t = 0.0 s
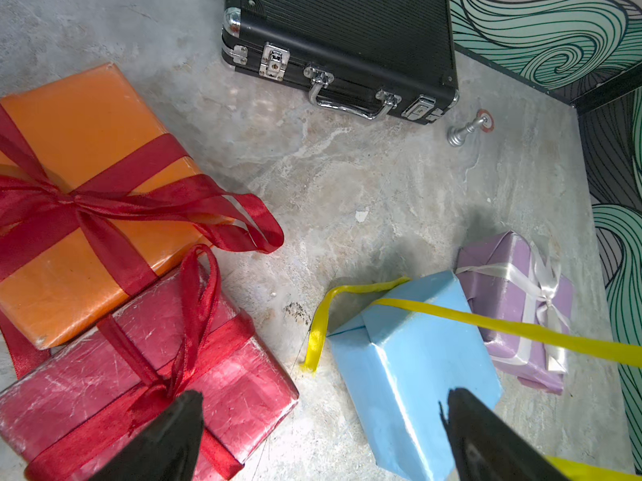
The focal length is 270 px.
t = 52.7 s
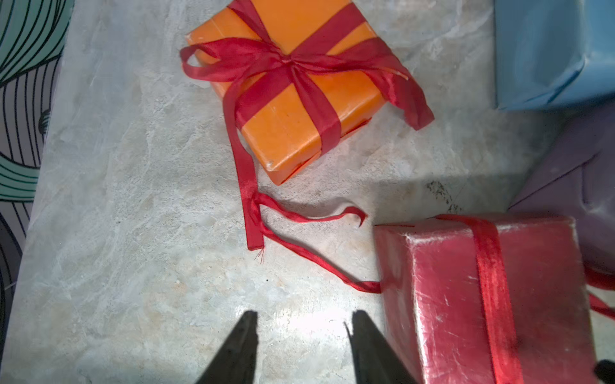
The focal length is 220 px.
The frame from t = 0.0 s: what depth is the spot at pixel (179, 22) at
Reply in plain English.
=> Around 304 millimeters.
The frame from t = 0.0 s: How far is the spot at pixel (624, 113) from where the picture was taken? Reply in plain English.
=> About 579 millimeters from the camera.
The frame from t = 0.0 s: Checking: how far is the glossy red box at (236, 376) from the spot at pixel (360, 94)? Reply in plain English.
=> Best guess: 322 millimeters.
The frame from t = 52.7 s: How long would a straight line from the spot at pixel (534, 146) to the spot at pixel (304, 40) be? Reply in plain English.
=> The distance is about 276 millimeters.
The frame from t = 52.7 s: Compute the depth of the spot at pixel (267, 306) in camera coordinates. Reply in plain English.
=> Approximately 243 millimeters.
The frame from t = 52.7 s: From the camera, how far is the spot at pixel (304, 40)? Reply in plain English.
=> The spot at pixel (304, 40) sits about 176 millimeters away.
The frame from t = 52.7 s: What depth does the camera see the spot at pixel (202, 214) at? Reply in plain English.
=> That's 252 millimeters.
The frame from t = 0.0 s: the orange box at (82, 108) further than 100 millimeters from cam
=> yes
